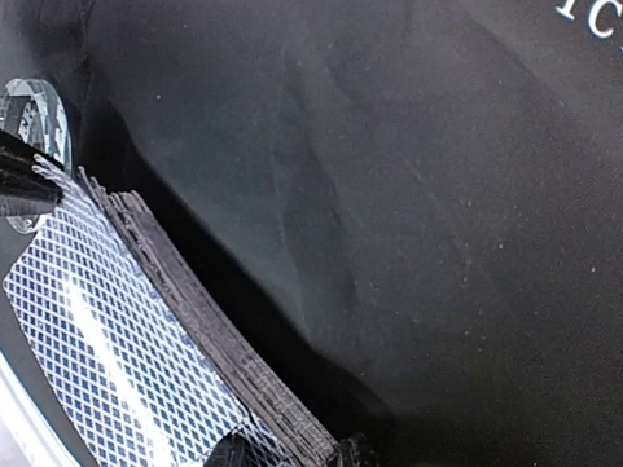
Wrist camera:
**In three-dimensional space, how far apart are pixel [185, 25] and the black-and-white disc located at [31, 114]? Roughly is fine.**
8 centimetres

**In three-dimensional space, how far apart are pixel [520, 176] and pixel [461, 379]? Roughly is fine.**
4 centimetres

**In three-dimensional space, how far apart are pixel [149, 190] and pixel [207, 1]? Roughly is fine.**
5 centimetres

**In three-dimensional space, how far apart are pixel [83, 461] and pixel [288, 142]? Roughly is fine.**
19 centimetres

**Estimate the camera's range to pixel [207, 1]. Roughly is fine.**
9 centimetres

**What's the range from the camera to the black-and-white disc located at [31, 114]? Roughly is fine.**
13 centimetres

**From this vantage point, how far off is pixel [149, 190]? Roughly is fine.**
11 centimetres

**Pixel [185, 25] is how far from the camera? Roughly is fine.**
9 centimetres

